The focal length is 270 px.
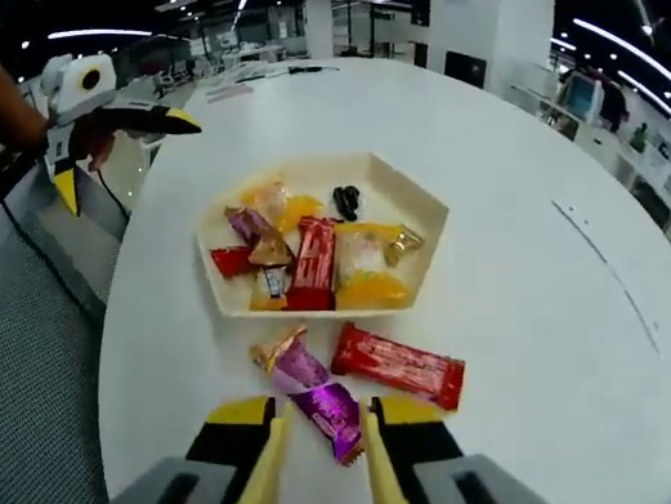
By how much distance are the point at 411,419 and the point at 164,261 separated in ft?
0.821

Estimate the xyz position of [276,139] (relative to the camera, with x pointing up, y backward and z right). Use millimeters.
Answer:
(182, -403, -93)

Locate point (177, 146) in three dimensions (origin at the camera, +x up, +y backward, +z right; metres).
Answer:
(0.214, -0.433, -0.302)

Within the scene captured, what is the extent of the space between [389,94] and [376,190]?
51.0cm

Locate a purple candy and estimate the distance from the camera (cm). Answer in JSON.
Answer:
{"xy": [331, 416], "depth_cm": 12.2}

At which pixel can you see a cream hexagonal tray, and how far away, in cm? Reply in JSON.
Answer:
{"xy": [441, 209], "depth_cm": 22.2}

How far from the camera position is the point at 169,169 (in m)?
0.365

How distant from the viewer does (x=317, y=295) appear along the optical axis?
0.581 ft

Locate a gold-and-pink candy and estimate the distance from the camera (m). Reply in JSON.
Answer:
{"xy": [281, 349], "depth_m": 0.146}

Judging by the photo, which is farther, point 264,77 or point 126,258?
point 264,77

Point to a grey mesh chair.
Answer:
(22, 338)

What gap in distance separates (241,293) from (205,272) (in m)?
0.053

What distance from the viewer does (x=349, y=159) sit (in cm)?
28.7

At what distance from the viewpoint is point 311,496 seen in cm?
10.3

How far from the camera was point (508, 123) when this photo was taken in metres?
0.572

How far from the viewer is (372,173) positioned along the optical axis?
285 mm

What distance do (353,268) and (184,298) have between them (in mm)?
140

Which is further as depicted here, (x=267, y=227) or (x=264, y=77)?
(x=264, y=77)

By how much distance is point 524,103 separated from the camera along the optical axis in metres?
2.054

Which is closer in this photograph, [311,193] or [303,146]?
[311,193]

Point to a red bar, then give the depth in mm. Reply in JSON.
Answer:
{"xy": [398, 364], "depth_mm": 146}

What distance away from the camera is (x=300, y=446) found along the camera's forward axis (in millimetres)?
125
